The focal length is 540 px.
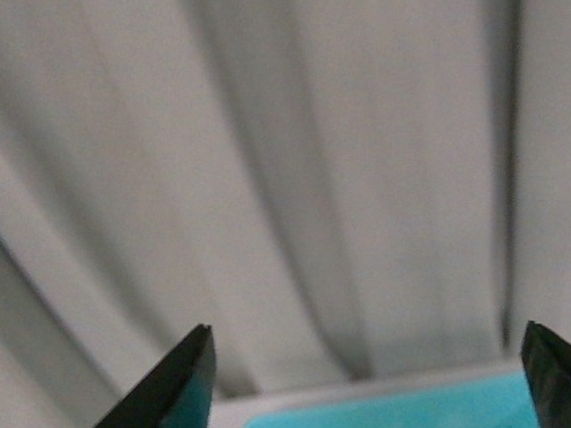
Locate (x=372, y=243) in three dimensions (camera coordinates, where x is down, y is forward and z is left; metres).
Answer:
(0.021, 0.377, -0.062)

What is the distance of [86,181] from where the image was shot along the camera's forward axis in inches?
14.20

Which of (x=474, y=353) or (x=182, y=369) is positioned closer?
(x=182, y=369)

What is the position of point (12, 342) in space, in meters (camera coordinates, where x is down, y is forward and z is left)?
(0.104, 0.441, 0.220)

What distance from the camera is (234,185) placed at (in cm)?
33.4

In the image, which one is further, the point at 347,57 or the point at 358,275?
the point at 358,275

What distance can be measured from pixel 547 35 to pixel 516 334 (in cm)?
28.1

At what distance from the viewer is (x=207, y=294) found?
1.379 feet

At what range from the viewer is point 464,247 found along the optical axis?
37.6cm

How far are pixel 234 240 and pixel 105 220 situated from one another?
0.093 meters

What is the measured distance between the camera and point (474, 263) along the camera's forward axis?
38.7 cm

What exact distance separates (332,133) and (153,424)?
25.9 centimetres

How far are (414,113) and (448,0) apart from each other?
64 millimetres

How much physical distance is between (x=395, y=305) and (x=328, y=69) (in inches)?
8.37

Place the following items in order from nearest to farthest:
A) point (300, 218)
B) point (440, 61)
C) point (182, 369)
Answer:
point (182, 369) < point (440, 61) < point (300, 218)

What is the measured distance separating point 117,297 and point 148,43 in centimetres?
21.4

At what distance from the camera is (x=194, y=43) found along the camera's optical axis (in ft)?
0.925

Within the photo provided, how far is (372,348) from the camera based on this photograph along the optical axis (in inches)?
18.47

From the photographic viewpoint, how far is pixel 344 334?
46.9 centimetres

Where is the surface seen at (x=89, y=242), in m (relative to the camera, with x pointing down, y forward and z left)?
(0.020, 0.387, 0.139)

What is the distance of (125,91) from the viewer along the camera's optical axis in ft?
0.996

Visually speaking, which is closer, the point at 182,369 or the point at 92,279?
the point at 182,369

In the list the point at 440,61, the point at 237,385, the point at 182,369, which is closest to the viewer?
the point at 182,369
